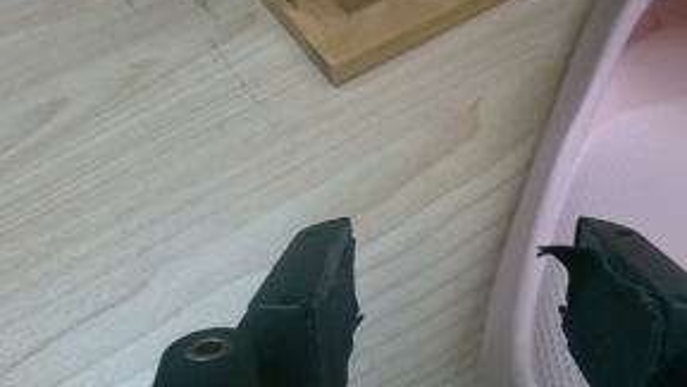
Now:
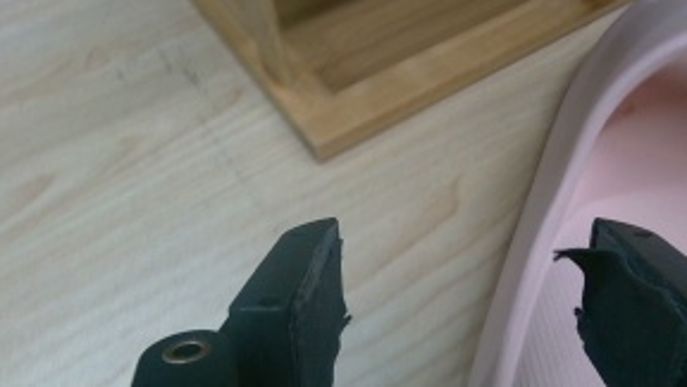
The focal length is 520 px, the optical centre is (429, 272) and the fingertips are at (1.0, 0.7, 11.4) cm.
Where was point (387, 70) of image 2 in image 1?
out of view
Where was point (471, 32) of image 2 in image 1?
out of view
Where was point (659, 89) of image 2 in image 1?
out of view
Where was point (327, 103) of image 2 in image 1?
[343, 24]
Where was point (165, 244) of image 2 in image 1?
[180, 166]
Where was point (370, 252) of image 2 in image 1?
[389, 171]
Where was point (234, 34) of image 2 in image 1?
out of view
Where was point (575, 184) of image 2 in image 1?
[595, 108]
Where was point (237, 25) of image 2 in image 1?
out of view
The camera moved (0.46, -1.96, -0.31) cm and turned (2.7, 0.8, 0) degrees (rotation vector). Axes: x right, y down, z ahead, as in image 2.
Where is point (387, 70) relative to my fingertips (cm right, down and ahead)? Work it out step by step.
Same point in image 1: out of view, so can't triangulate
Depth by eye ~ 22.0 cm
Right of the camera = (x - centre x) * depth / focal length = (387 - 429) * 22.0 / 520 = -1.8 cm
Down from the camera = (y - centre y) * depth / focal length = (70 - 272) * 22.0 / 520 = -8.5 cm
From the fingertips = (right, down, depth) - fingertips = (-1.8, -8.5, 22.0) - (1.0, 0.7, 11.4) = (-2.8, -9.2, 10.6) cm
If I closed now, would that point be between the fingertips? no
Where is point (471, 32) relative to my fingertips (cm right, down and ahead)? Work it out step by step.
Same point in image 1: out of view, so can't triangulate
Depth by eye ~ 23.2 cm
Right of the camera = (x - centre x) * depth / focal length = (471 - 429) * 23.2 / 520 = 1.9 cm
Down from the camera = (y - centre y) * depth / focal length = (32 - 272) * 23.2 / 520 = -10.7 cm
From the fingertips = (right, down, depth) - fingertips = (1.9, -10.7, 23.2) - (1.0, 0.7, 11.4) = (0.9, -11.4, 11.8) cm
If I closed now, would that point be between the fingertips? no
